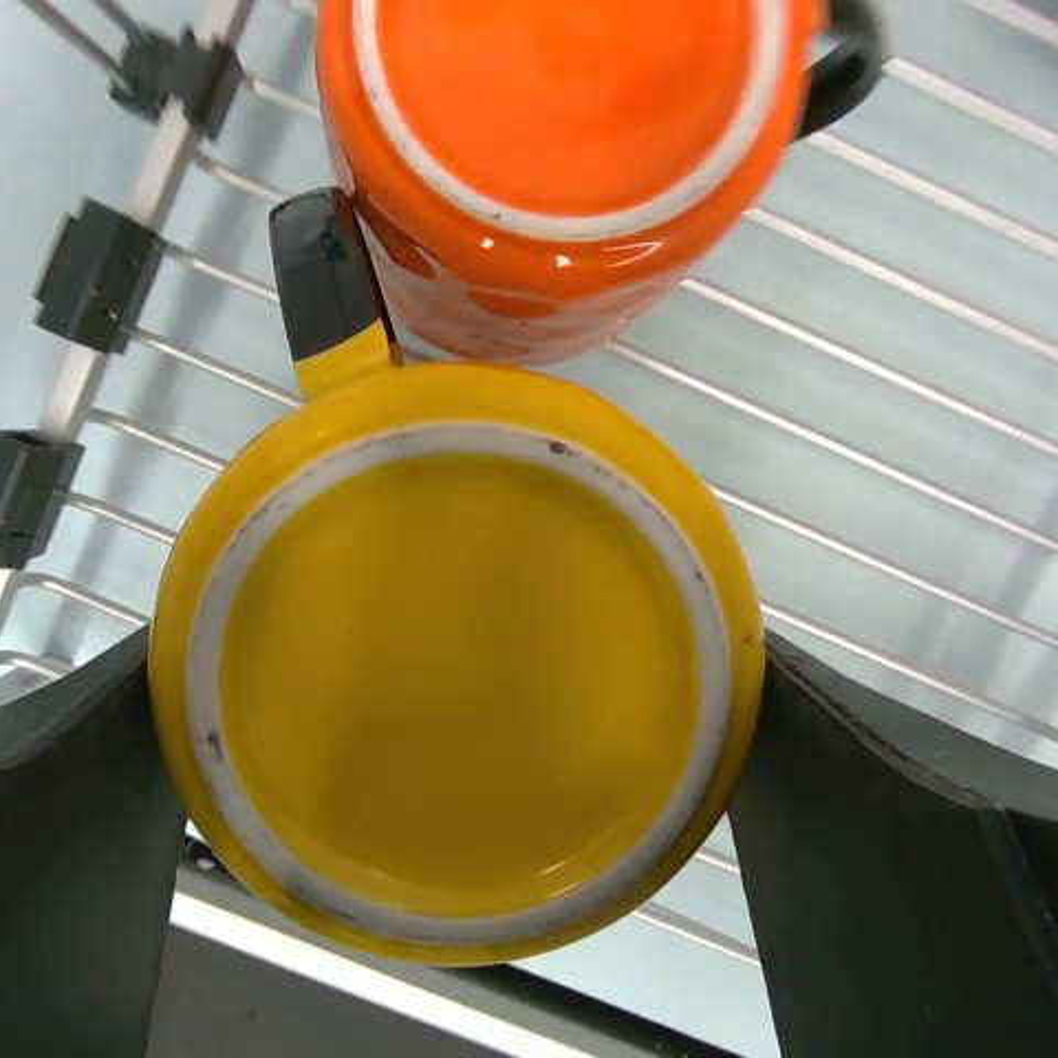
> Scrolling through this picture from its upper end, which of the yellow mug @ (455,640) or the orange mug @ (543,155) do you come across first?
the orange mug
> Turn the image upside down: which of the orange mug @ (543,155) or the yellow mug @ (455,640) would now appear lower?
the orange mug
